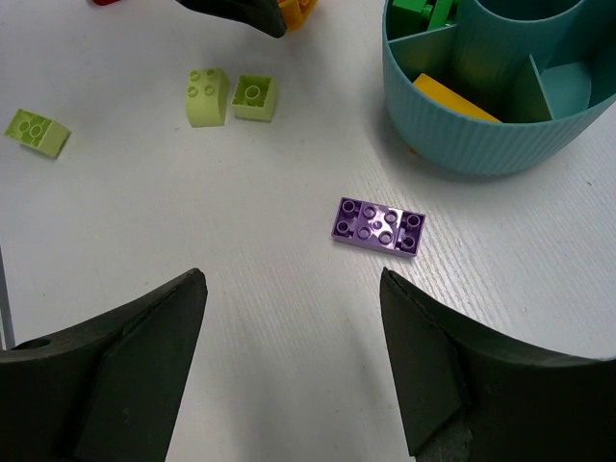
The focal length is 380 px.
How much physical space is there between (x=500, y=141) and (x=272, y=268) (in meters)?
0.183

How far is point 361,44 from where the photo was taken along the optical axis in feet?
1.104

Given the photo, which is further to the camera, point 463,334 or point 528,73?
point 528,73

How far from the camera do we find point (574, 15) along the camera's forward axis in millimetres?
188

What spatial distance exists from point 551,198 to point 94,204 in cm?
38.7

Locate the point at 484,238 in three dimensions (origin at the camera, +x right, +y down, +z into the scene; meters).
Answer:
(0.131, 0.001, 0.278)

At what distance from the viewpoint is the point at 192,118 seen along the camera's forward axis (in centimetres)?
33.7

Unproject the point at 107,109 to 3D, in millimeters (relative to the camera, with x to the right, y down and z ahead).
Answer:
(-201, -127, 374)

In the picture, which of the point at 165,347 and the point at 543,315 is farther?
the point at 543,315

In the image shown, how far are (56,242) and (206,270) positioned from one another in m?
0.156

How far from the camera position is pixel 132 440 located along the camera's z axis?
8.8cm

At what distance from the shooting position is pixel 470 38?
0.215 metres

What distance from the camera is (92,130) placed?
0.371 m

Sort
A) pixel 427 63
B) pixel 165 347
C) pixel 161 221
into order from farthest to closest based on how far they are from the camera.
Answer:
pixel 161 221
pixel 427 63
pixel 165 347

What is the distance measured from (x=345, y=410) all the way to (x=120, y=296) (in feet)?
0.684

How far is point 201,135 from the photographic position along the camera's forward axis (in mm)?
345

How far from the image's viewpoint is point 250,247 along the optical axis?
0.311m
